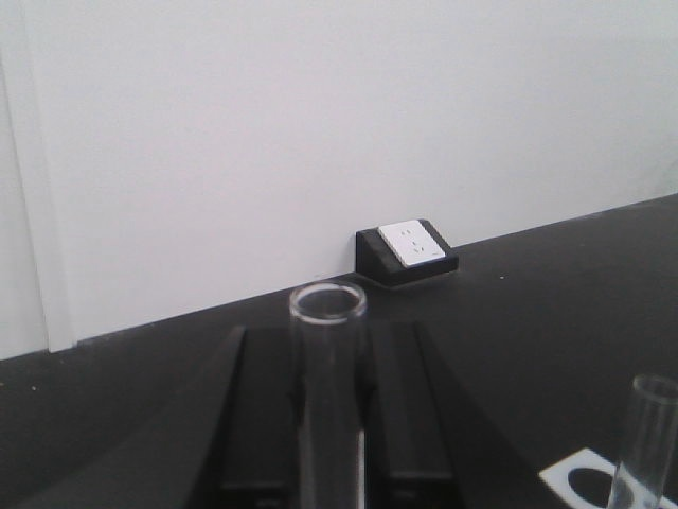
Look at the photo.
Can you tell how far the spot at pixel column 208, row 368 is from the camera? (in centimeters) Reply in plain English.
Seen from the camera, the spot at pixel column 208, row 368 lies at a depth of 10.0 cm.
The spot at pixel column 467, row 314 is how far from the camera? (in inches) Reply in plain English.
From the viewpoint of this photo, the spot at pixel column 467, row 314 is 27.2 in away.
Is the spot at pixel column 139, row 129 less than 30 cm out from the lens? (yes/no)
No
